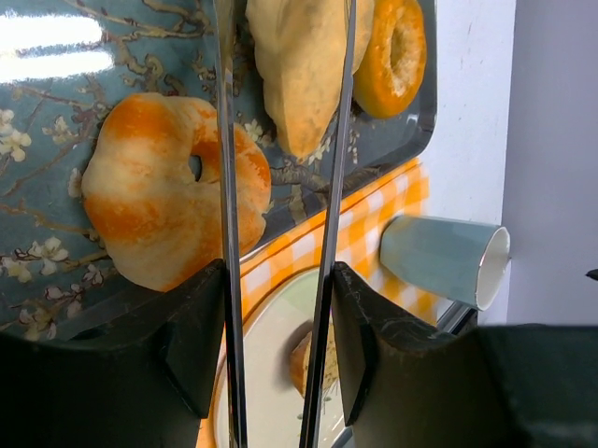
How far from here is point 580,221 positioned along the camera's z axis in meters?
0.669

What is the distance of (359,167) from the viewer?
0.350m

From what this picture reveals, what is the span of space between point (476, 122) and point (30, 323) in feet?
1.858

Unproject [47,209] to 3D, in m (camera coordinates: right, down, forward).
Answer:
(-0.122, -0.009, 0.181)

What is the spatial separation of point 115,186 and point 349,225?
0.225m

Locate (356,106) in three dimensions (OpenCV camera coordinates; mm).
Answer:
(58, -108, 328)

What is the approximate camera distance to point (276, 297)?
0.291 m

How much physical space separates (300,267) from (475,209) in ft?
1.323

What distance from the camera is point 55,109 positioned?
0.175 meters

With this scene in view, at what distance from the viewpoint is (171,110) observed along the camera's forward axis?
18.8 cm

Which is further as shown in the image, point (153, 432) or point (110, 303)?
point (110, 303)

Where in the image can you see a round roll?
(159,205)

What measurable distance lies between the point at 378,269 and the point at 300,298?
0.422 feet

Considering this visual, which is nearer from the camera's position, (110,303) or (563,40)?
(110,303)

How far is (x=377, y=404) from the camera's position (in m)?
0.070

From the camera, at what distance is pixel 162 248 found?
0.602ft

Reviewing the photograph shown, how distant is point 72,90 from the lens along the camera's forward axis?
17.8cm

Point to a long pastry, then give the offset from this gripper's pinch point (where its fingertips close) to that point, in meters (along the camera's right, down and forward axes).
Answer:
(305, 64), offset (0.013, -0.116, 0.072)

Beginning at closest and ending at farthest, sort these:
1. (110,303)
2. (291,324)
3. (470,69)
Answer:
1. (110,303)
2. (291,324)
3. (470,69)
